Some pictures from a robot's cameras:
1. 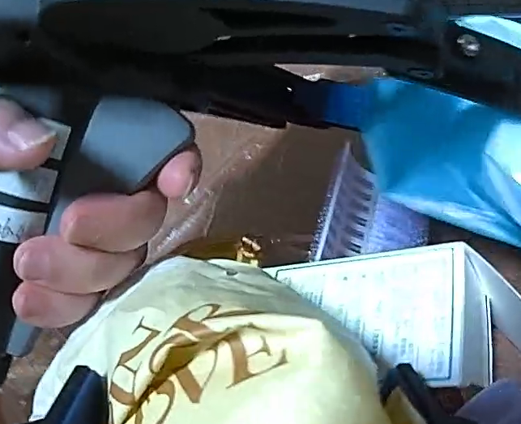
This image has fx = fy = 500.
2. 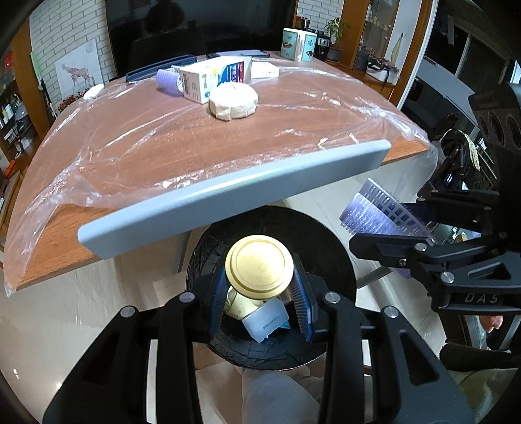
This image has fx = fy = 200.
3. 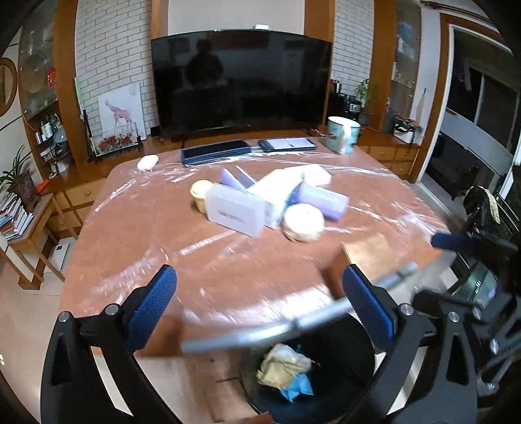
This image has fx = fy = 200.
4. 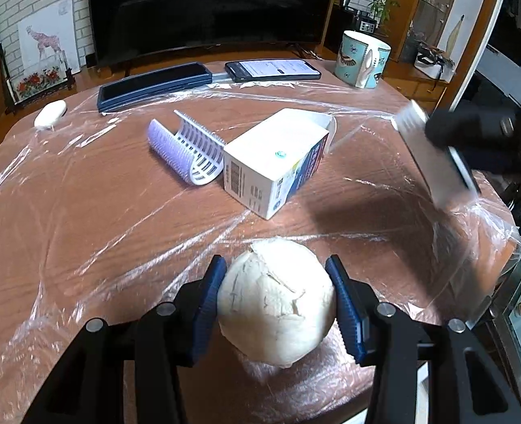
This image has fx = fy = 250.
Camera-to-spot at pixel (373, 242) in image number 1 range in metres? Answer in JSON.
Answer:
{"estimate_m": 0.206}
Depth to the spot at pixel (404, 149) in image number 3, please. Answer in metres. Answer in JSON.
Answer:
{"estimate_m": 1.661}
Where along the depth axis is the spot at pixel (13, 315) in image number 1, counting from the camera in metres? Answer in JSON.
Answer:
{"estimate_m": 0.144}
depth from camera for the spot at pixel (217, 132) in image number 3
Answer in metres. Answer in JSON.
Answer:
{"estimate_m": 1.321}
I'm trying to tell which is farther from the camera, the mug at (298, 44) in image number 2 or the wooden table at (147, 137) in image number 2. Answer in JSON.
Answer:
{"estimate": "mug"}
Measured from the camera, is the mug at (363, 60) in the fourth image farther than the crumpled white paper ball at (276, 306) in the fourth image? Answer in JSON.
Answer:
{"estimate": true}
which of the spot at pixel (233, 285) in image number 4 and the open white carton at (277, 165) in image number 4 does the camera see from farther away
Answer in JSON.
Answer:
{"estimate": "open white carton at (277, 165) in image number 4"}
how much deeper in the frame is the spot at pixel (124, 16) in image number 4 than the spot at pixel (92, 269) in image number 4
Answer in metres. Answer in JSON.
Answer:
{"estimate_m": 0.572}
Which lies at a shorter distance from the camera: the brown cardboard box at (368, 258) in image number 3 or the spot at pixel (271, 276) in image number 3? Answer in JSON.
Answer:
{"estimate": "brown cardboard box at (368, 258) in image number 3"}
